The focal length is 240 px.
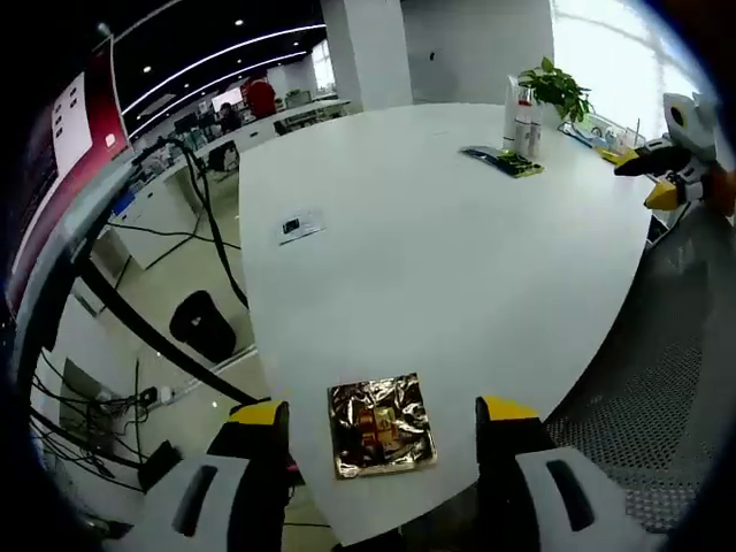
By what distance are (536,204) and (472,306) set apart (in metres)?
0.220

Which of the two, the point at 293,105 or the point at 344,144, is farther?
the point at 293,105

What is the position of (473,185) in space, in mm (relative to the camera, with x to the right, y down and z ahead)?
(136, -150, 310)

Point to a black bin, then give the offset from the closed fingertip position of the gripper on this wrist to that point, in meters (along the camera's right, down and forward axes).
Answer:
(202, 324), offset (-0.762, 0.102, 0.722)

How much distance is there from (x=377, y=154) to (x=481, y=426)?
475mm

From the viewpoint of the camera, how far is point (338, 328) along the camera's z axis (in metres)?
0.182

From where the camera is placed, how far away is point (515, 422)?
76 millimetres

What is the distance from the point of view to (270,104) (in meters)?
2.840

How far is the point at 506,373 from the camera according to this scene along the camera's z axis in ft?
0.467

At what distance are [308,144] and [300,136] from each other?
0.181m

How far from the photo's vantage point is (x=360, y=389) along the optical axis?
14.6cm

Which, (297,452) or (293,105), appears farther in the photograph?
(293,105)

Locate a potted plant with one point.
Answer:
(556,87)

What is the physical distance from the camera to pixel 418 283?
20.3 cm

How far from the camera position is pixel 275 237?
0.898 ft

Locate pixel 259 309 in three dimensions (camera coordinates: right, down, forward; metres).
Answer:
(-0.109, 0.018, 0.202)

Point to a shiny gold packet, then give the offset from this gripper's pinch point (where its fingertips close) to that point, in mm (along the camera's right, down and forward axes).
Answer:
(380,423), offset (3, 29, 5)

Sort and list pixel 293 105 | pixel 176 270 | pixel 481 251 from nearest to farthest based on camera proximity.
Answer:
pixel 481 251, pixel 176 270, pixel 293 105

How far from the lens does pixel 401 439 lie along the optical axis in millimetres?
121

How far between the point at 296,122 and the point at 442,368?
408.4cm
